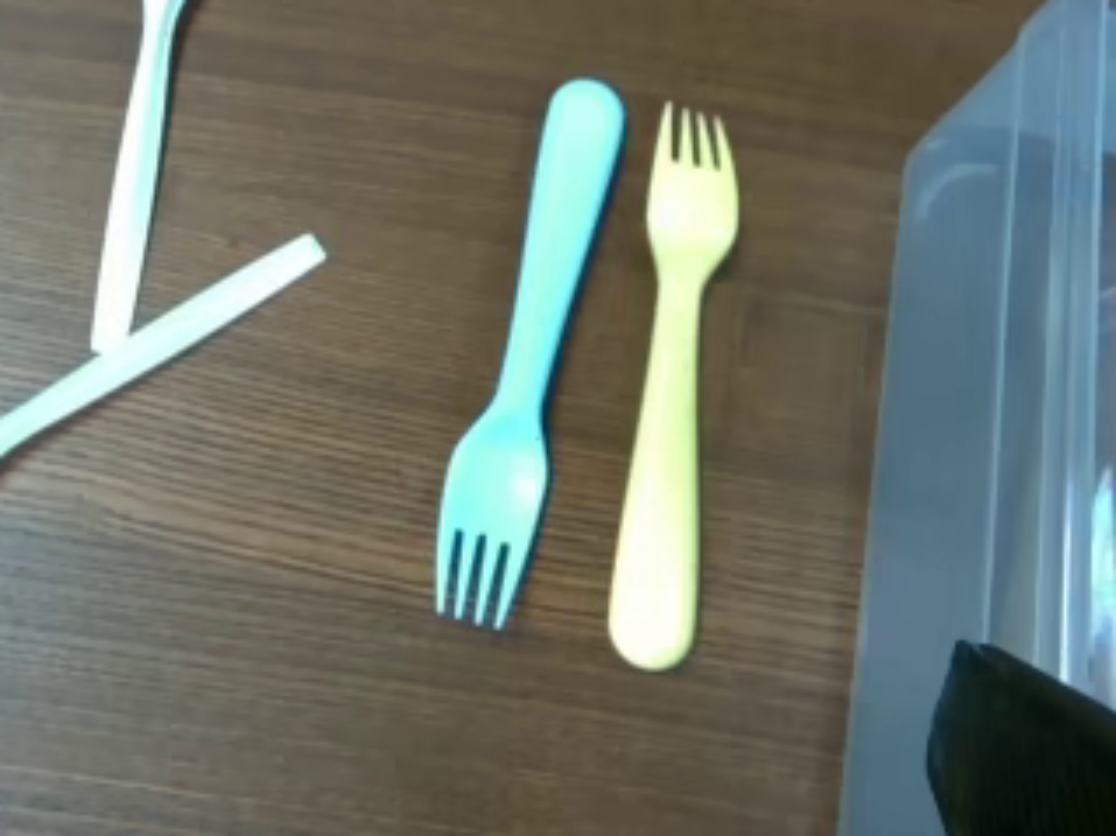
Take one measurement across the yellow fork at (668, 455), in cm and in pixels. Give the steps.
Physical size ≈ 15.8 cm
Opposite edges: (648, 669), (702, 116)
Size in the image = √((702 − 648)² + (669 − 116)²) = 556 px
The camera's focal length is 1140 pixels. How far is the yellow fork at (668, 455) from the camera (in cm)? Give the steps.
Depth = focal length × physical size / size in the image = 1140 × 15.8 / 556 = 32.4 cm
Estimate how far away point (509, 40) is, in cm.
34.3
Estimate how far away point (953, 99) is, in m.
0.35
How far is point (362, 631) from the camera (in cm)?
28.3
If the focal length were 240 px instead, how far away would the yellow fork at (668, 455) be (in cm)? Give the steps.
Depth = focal length × physical size / size in the image = 240 × 15.8 / 556 = 6.8 cm
